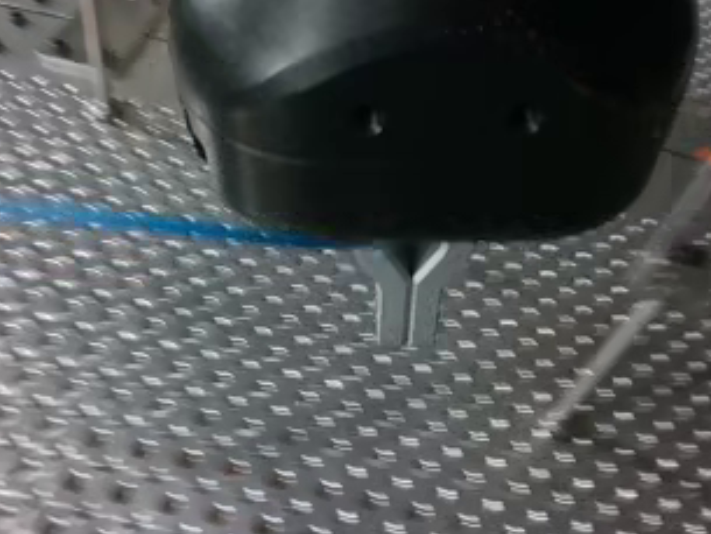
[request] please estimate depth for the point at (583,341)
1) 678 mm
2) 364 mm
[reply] 2)
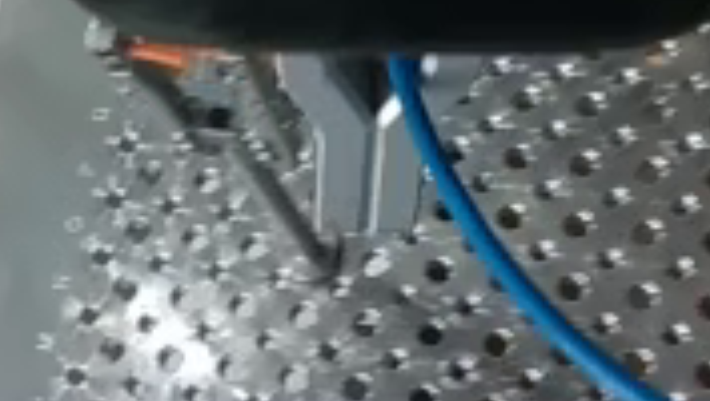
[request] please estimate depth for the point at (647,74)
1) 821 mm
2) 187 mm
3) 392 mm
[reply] 3)
